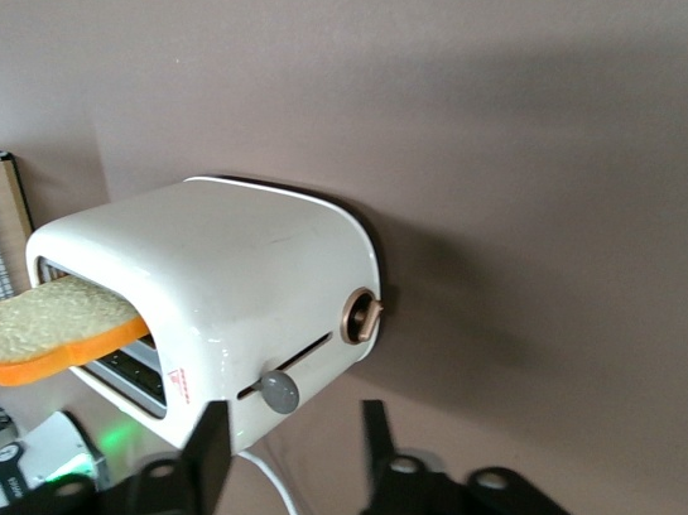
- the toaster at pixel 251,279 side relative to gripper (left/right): left
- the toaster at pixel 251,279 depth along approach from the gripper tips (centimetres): 11.9
